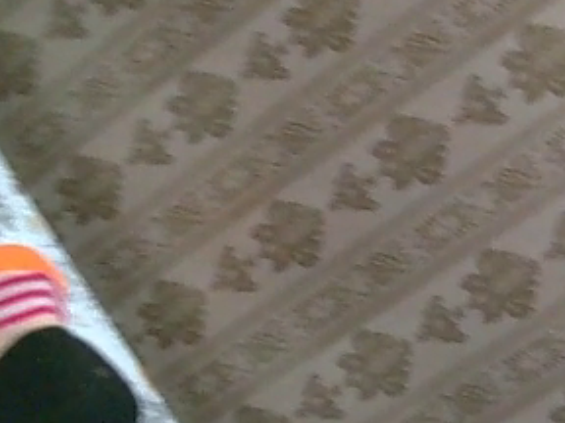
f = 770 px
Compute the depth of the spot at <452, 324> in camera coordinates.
666 mm
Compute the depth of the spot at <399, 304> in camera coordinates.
677 mm
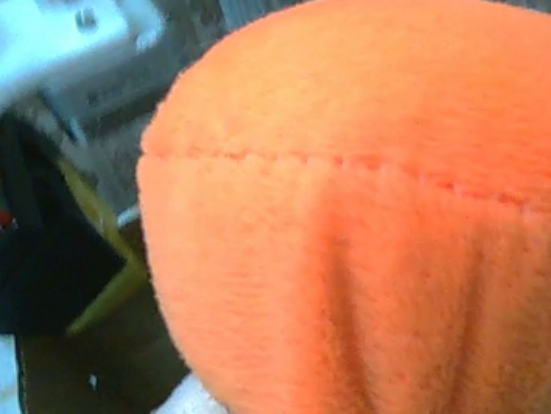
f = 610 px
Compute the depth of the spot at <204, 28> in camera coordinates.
861 mm
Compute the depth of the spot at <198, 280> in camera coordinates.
62 mm
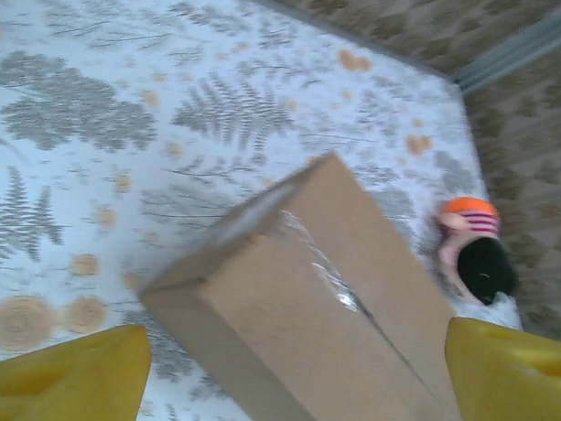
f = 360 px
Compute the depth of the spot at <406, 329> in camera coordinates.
243 mm
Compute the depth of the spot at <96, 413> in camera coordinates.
73 mm
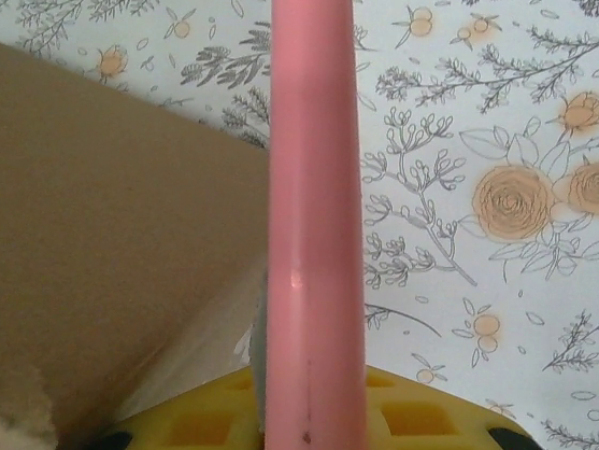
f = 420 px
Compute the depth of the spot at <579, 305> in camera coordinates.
212 mm
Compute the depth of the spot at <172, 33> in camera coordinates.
244 mm
